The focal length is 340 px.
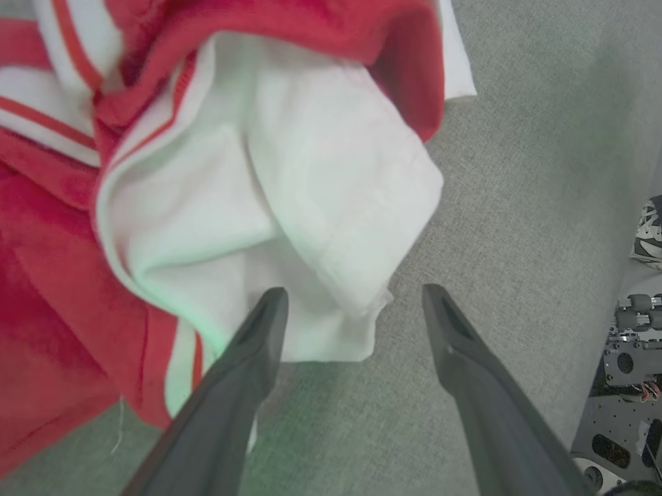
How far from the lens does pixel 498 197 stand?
0.17 meters

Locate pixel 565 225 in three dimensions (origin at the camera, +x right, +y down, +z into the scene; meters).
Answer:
(0.128, -0.012, 0.174)

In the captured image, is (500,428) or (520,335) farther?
(520,335)

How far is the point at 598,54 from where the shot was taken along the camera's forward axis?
206 mm

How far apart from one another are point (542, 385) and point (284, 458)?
122mm

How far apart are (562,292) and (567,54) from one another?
159 mm

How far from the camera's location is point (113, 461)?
0.394 feet

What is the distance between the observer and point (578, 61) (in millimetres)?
202

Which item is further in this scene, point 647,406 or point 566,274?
point 647,406

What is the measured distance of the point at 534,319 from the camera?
160 millimetres

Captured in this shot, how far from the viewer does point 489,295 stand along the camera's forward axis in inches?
6.24

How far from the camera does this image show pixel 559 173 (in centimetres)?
18.0

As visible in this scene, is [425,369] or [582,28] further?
[582,28]

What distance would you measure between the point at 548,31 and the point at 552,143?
8.7 cm

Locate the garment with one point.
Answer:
(264, 172)

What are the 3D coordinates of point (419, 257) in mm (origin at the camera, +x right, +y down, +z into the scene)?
(41, 5, 155)

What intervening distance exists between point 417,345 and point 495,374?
0.08 metres

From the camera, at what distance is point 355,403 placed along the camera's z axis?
0.454 ft
